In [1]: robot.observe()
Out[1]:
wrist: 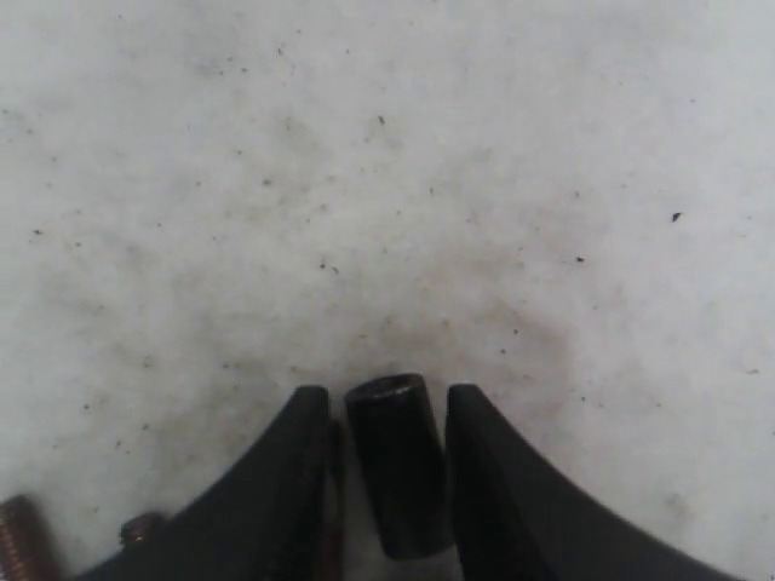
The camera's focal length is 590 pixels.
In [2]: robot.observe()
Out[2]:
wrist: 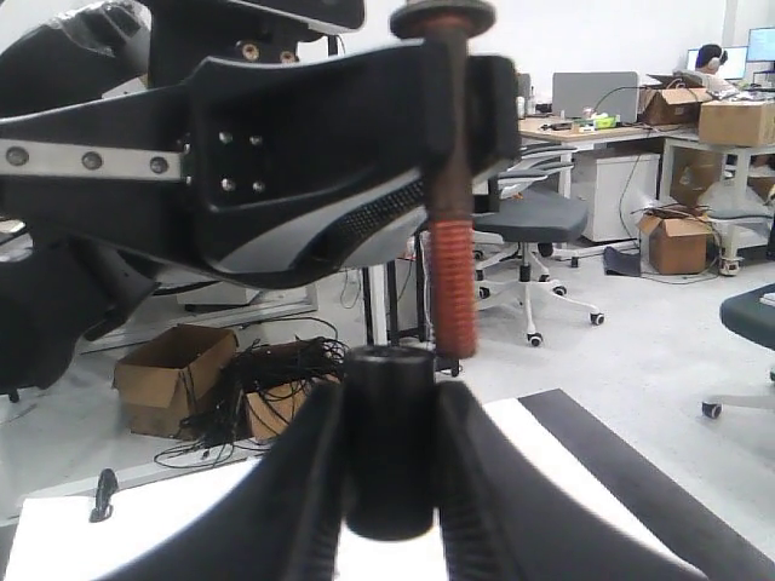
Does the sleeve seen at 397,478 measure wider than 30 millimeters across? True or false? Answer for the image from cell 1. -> False.
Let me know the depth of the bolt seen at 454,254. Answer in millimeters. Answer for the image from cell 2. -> 106 millimeters or so.
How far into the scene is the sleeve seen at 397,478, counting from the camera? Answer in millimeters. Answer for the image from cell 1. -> 115 millimeters, roughly.
